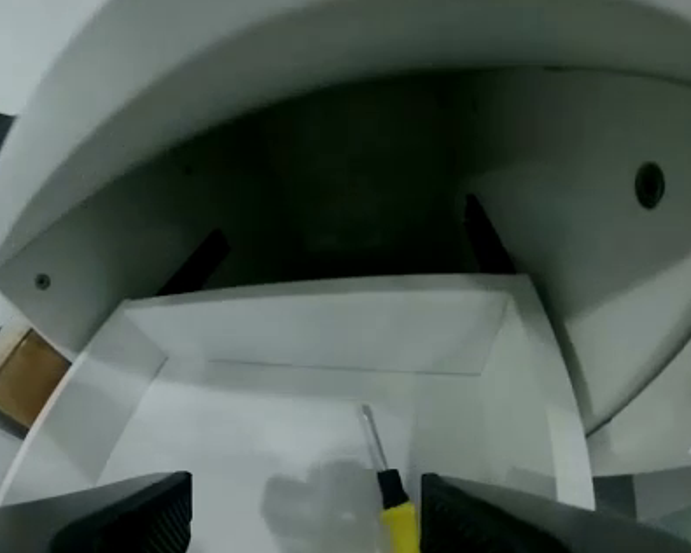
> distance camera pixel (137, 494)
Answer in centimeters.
3.7 cm
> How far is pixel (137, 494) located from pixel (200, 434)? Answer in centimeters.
18.9 cm
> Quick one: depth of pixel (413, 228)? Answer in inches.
19.9 in
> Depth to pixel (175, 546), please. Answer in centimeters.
4.1 cm
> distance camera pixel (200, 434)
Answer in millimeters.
185 mm
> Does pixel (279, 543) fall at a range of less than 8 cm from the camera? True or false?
false
